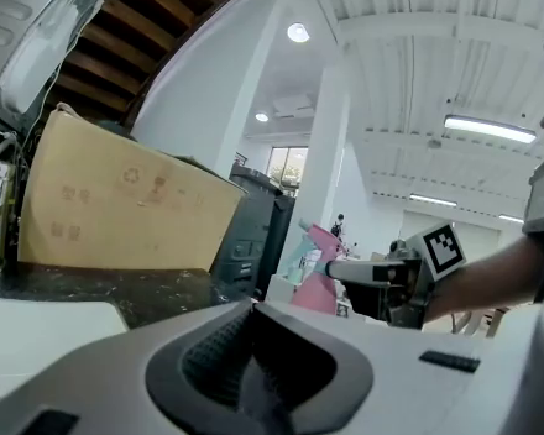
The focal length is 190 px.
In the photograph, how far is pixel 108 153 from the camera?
0.260 m

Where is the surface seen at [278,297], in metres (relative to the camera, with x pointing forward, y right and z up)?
(0.852, 0.036, -0.380)

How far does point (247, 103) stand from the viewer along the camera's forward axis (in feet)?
2.696

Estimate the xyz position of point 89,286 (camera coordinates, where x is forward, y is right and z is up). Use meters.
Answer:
(0.230, -0.317, -0.125)

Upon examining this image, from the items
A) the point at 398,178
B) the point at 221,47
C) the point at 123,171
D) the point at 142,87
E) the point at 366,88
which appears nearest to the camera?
the point at 123,171

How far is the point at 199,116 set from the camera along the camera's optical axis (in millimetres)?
895

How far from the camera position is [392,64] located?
148.1 cm

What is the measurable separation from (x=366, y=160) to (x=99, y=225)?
431.9cm

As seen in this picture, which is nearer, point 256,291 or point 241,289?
point 241,289

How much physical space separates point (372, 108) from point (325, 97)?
52.58 inches

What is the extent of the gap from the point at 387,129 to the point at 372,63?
1.383 metres

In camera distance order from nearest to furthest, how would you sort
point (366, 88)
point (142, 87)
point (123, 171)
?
point (123, 171) → point (142, 87) → point (366, 88)

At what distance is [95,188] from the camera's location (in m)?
0.261

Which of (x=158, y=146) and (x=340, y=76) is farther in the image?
(x=340, y=76)

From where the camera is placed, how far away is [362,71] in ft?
5.588

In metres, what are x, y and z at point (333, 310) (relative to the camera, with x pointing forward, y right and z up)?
(0.254, 0.091, -0.136)

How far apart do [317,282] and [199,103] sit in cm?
111.4

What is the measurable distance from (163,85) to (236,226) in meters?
1.609

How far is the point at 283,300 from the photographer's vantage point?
2.749 feet

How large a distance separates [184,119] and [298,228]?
3.622 ft

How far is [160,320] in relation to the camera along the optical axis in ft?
0.778

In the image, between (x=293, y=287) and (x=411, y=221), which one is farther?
(x=411, y=221)

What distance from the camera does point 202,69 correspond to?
101.9cm
